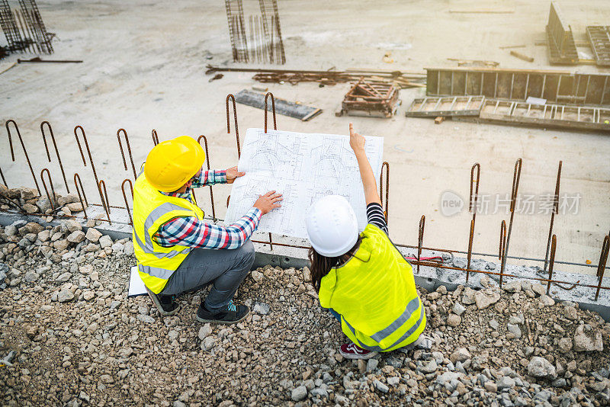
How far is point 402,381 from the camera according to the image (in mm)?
3061

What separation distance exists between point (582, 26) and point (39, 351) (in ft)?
46.8

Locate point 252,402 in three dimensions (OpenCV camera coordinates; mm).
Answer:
(-335, 1255, 3150)

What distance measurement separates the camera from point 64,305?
4039 mm

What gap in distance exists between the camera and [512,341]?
3.38 metres

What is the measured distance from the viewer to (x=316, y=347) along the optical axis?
3.54 metres

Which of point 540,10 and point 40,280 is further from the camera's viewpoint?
point 540,10

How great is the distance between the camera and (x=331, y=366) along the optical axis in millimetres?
3336

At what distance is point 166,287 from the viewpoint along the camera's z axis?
3.67 meters

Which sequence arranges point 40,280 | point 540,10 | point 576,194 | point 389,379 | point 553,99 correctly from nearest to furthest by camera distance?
1. point 389,379
2. point 40,280
3. point 576,194
4. point 553,99
5. point 540,10

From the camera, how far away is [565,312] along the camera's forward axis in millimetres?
3467

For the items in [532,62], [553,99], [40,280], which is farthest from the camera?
[532,62]

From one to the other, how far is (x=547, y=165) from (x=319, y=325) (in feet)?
17.7

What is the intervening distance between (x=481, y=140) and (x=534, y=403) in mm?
6131

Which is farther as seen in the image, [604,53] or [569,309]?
[604,53]

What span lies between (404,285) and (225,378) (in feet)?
4.49

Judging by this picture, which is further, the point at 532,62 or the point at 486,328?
the point at 532,62

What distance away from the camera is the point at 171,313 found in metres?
3.88

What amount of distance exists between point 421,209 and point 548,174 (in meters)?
2.13

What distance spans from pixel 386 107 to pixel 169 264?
6.57 meters

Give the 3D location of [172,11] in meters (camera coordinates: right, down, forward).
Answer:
(-4.59, -6.65, 17.30)

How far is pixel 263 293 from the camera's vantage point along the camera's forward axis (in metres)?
4.04

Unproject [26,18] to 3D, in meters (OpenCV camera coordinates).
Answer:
(-9.47, -6.28, 16.94)
